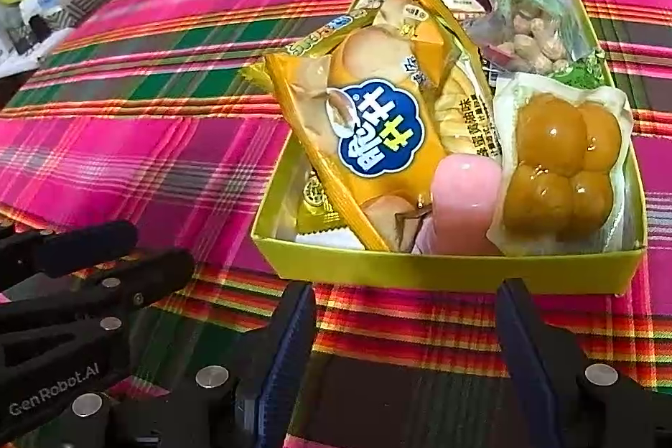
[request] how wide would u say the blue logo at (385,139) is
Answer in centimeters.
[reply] approx. 2.7 centimeters
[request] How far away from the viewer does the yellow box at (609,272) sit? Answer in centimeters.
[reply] approx. 14.6 centimeters
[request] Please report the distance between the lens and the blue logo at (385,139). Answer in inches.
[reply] approx. 6.5 inches
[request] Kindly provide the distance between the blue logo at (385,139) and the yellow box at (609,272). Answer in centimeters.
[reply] approx. 9.7 centimeters
